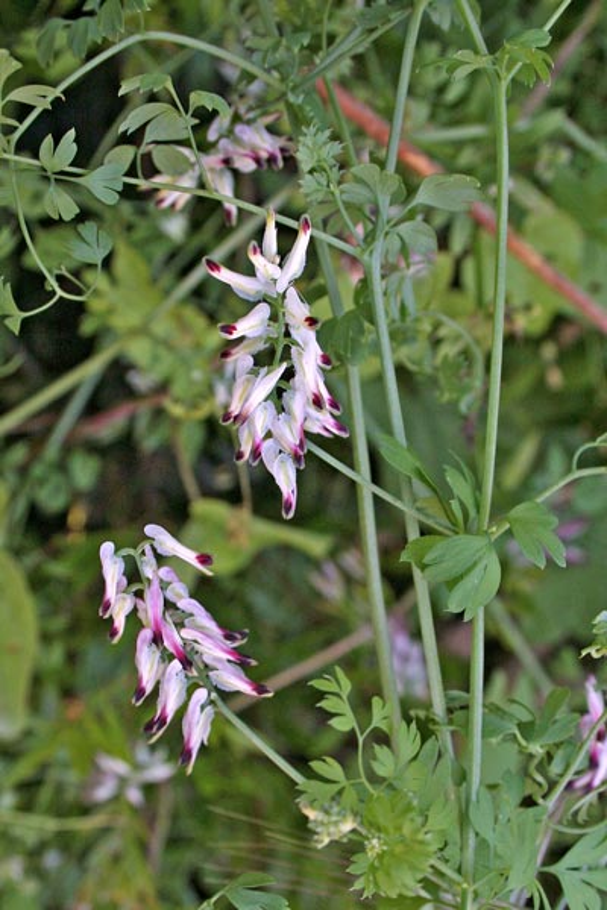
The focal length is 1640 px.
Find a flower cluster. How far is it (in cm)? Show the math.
Position in the image: (296, 369)
Edges: (269, 214), (287, 517)
Size in pixels = √((287 - 269)² + (517 - 214)²) = 304 px
Actual size ≈ 3.7 cm
Depth = focal length · actual size / size in pixels = 1640 · 3.7 / 304 = 20.0 cm
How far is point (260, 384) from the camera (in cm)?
20.0
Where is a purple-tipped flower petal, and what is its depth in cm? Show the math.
Position in the image: (196, 727)
Edges: (187, 772), (204, 687)
Size in pixels = √((204 - 187)² + (772 - 687)²) = 87 px
Actual size ≈ 1.1 cm
Depth = focal length · actual size / size in pixels = 1640 · 1.1 / 87 = 20.7 cm
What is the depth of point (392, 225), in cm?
21.6
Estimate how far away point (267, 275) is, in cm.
20.1
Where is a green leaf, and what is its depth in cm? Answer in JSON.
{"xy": [477, 586], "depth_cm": 20.7}
